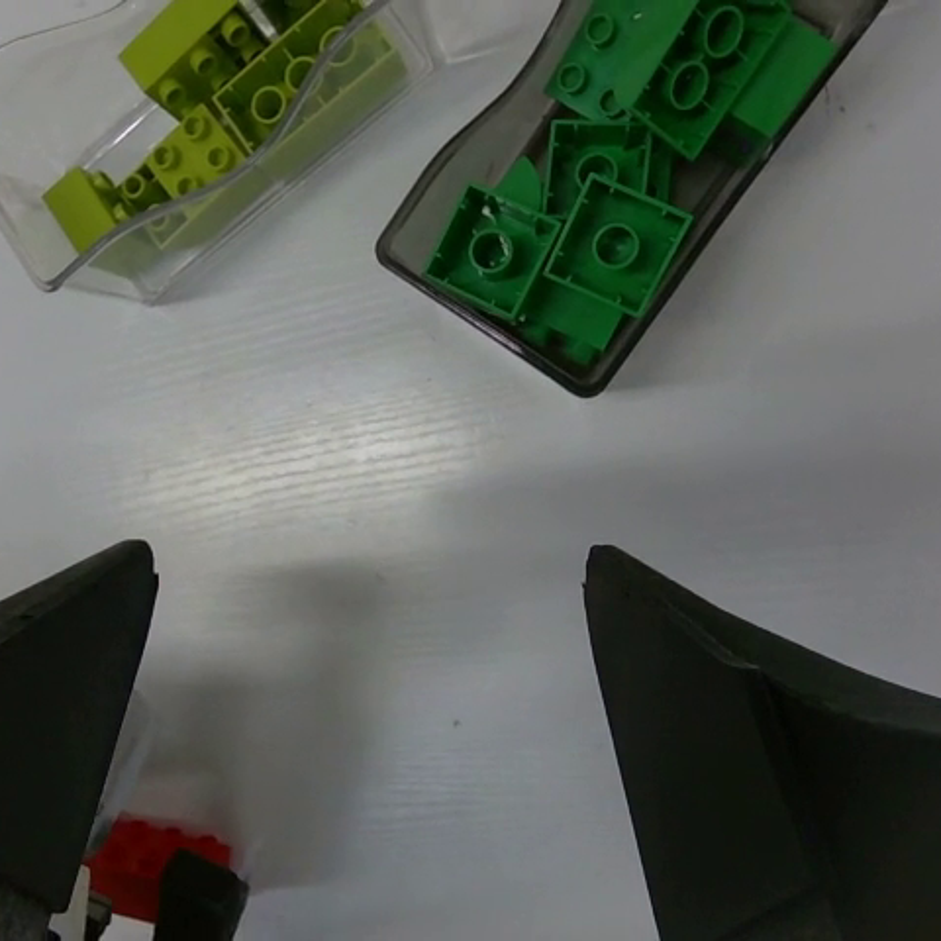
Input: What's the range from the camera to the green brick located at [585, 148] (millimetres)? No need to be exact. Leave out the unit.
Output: 249
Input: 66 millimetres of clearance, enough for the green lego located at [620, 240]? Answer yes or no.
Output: Yes
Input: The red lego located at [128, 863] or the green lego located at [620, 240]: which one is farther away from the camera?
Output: red lego
